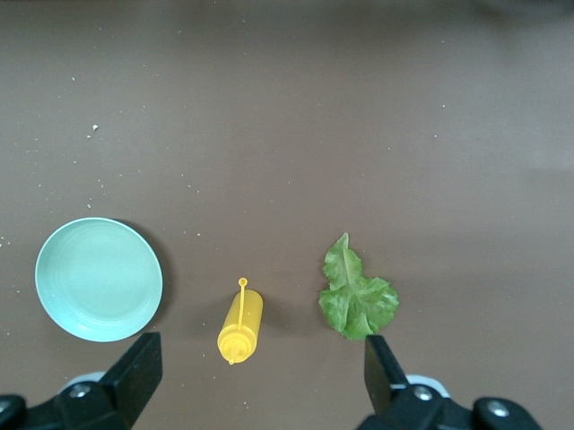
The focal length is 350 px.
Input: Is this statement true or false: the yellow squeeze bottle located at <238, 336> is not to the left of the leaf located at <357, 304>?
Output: False.
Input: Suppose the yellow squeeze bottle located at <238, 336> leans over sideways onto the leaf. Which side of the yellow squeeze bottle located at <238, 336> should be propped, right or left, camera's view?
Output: Right.
